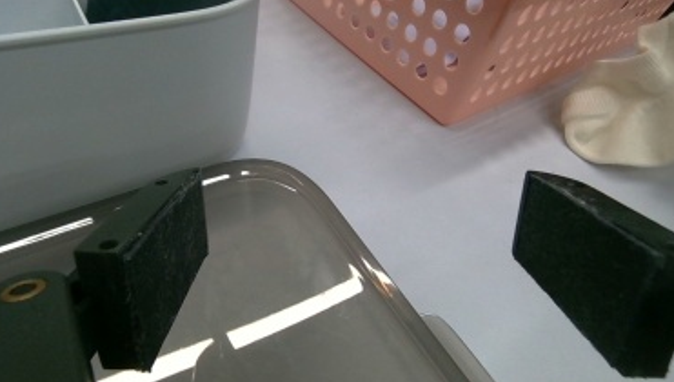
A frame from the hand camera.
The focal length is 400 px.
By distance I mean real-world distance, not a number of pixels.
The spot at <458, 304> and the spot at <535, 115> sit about 15.8 cm from each other.
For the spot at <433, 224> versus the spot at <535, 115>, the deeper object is the spot at <535, 115>.
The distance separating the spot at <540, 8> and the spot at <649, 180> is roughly 12.5 cm.
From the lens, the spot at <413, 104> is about 24.1 cm away.
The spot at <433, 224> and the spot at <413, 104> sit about 8.9 cm from each other.
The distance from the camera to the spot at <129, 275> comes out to 6.1 cm.
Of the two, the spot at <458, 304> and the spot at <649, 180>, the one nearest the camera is the spot at <458, 304>.
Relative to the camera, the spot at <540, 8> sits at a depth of 19.2 cm.
